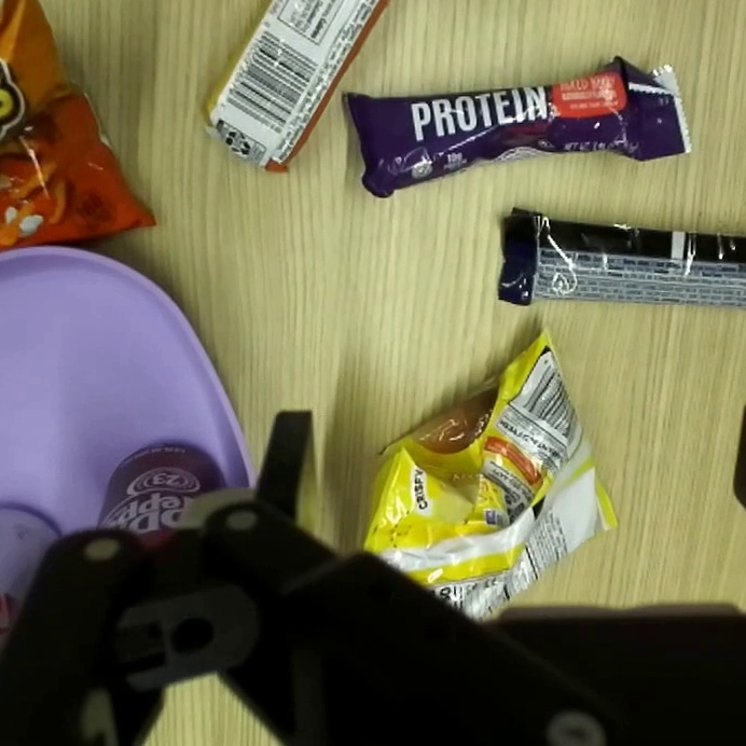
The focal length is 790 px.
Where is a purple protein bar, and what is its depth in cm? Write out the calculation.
Position in the image: (512, 126)
Edges: (359, 147), (680, 101)
Apparent span = sqrt((680 - 359)^2 + (147 - 101)^2) = 324 px
True span ≈ 14.4 cm
Depth = focal length * true span / apparent span = 790 * 14.4 / 324 = 35.1 cm
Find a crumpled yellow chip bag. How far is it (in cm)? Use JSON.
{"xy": [491, 487], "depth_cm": 37.2}
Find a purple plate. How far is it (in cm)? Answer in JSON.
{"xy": [7, 370], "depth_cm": 36.1}
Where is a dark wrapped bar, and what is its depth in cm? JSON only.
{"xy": [664, 265], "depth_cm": 37.6}
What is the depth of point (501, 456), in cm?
38.0
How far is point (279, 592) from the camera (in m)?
0.096
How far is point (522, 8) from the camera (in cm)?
34.5
